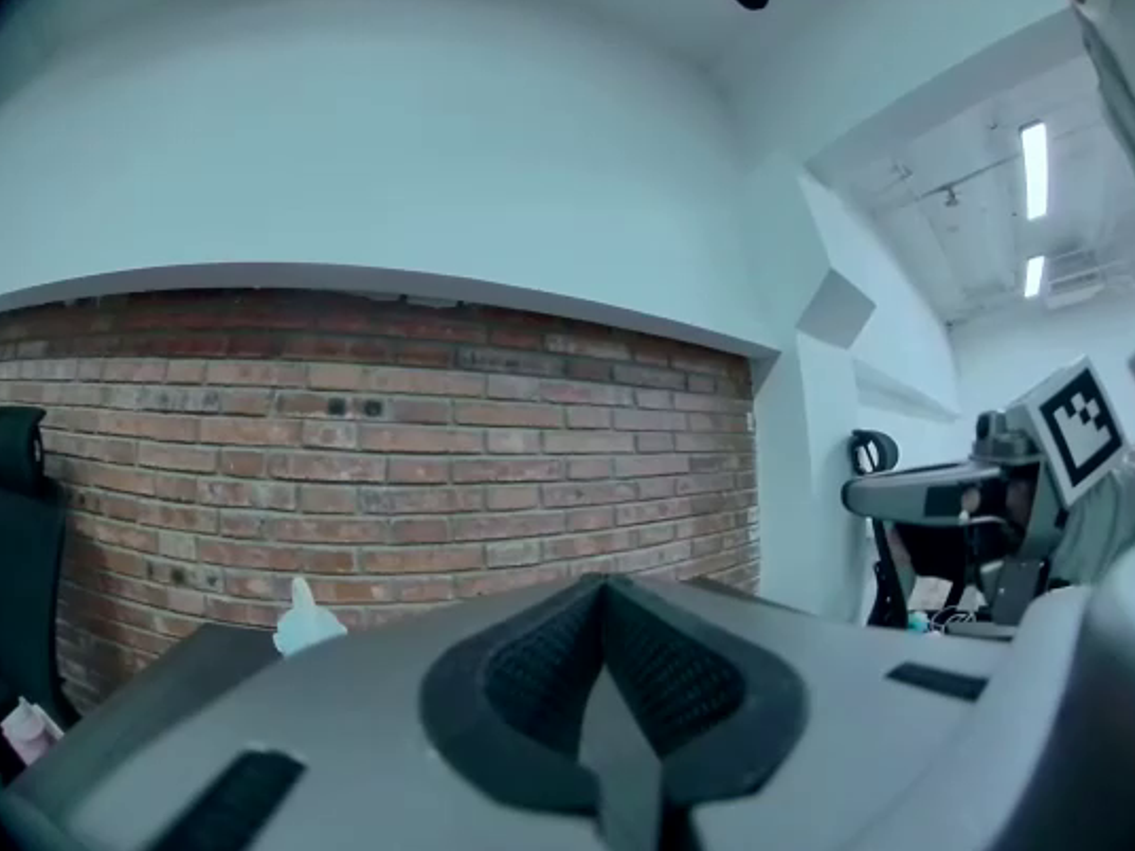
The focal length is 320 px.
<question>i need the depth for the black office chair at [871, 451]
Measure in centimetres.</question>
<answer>Roughly 87.4 centimeters</answer>
